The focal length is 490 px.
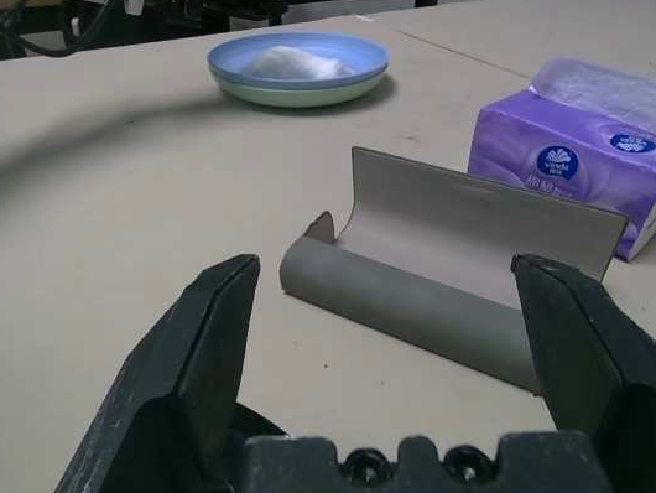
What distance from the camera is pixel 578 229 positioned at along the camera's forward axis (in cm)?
25.2

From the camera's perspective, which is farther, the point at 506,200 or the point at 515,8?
the point at 515,8

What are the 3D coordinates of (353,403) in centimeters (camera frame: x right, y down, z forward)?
(1.1, 6.7, 21.2)

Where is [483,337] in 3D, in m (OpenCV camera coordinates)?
(0.069, 0.040, 0.217)

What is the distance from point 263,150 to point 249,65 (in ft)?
0.65

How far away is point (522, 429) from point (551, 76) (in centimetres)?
23.9

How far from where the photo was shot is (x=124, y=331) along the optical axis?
0.795ft

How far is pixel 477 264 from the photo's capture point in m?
0.29

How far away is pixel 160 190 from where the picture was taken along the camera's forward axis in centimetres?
35.1

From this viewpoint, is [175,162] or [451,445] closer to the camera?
[451,445]

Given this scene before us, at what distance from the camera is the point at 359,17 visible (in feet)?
2.69

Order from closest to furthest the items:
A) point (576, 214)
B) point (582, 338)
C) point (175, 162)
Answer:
1. point (582, 338)
2. point (576, 214)
3. point (175, 162)

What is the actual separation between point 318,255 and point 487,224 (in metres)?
0.10

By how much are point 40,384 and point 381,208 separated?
0.20 m

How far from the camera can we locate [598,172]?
0.28 meters

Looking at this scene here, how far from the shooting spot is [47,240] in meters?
0.30

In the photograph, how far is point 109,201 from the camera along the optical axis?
339 millimetres

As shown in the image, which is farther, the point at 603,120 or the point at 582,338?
the point at 603,120

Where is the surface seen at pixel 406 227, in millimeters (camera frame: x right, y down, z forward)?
(49, -12, 305)

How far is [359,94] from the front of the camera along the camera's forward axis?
1.592 ft

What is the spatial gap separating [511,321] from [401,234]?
0.11 meters

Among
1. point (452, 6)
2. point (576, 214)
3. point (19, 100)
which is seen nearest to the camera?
point (576, 214)

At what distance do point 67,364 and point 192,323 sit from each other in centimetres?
16.7
